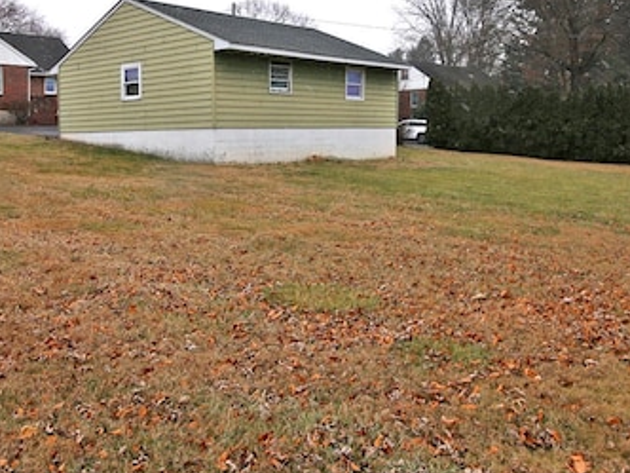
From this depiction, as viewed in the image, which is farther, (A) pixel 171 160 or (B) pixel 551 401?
(A) pixel 171 160

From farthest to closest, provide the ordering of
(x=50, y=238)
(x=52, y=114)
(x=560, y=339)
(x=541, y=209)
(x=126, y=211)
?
(x=52, y=114) > (x=541, y=209) > (x=126, y=211) > (x=50, y=238) > (x=560, y=339)

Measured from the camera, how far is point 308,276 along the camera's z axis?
6161mm

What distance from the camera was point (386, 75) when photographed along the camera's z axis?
20.6 meters

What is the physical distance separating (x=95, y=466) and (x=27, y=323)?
1955 mm

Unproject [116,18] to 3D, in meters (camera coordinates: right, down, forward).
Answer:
(-5.65, -6.21, 16.41)

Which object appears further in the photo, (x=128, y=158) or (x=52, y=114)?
(x=52, y=114)

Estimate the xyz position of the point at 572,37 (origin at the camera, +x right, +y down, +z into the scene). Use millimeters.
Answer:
(11981, -9430, 29222)

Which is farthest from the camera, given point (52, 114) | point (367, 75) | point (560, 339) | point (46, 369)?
point (52, 114)

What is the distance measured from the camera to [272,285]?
5.80 m

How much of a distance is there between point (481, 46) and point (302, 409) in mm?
47675

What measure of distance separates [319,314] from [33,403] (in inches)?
93.4

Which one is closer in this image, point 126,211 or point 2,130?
point 126,211

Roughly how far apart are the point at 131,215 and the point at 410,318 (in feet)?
16.3

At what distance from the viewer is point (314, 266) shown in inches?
257

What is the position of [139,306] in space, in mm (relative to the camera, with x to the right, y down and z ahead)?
(-1457, 572, 5011)

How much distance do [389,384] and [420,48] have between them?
5157cm

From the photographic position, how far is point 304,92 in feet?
56.9

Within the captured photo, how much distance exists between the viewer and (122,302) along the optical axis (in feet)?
16.6

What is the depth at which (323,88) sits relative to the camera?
59.0 ft

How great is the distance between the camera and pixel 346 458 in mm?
3173

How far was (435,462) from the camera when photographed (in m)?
3.19

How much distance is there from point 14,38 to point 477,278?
3018 cm
